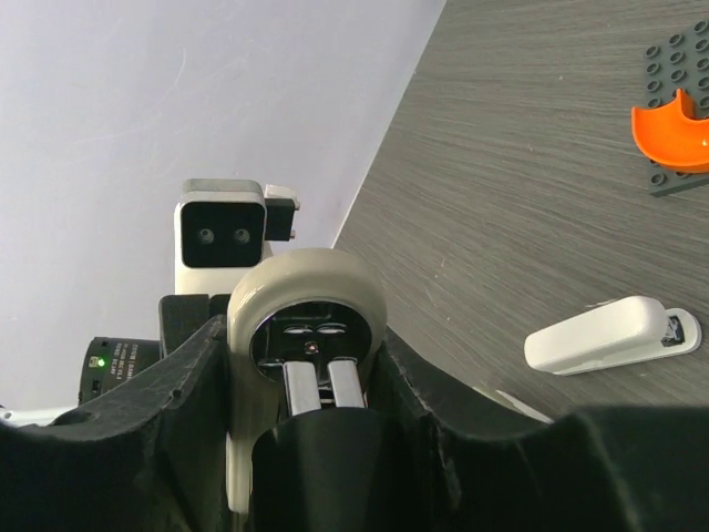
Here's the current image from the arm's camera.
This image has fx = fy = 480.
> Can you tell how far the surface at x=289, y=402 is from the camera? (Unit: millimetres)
about 101 mm
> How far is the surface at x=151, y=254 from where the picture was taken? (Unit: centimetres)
about 72.9 cm
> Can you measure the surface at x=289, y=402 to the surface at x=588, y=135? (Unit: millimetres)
about 424 mm
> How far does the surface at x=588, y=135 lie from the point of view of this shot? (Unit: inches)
about 17.2 in
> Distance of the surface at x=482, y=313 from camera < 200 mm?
no
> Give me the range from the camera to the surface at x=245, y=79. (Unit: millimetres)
about 692 mm
